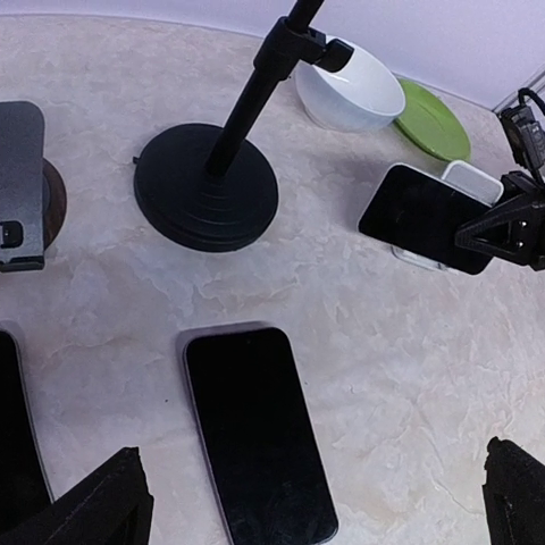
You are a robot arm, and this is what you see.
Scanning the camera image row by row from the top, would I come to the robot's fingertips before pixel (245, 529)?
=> Yes.
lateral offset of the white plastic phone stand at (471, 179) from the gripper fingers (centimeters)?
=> 14.2 centimetres right, roughly.
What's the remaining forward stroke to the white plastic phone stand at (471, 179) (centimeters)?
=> 27.0 centimetres along the approach axis.
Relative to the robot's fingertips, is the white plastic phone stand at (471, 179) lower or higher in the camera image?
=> In the camera image, the white plastic phone stand at (471, 179) appears higher than the robot's fingertips.
